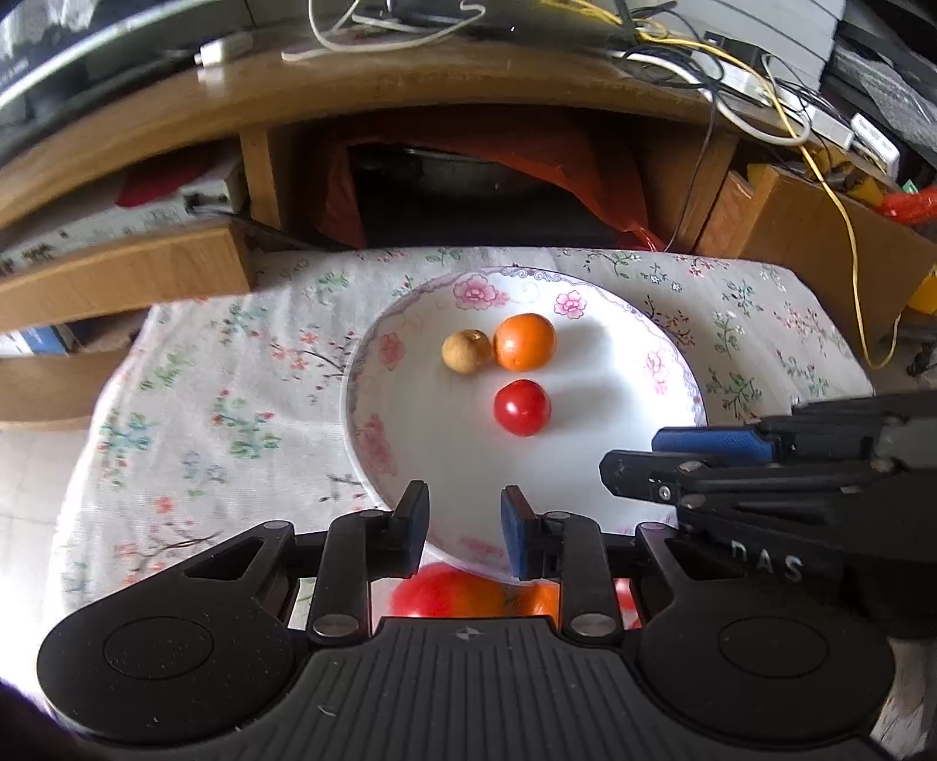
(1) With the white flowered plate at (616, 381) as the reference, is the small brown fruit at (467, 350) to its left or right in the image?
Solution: left
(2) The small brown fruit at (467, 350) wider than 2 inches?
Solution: no
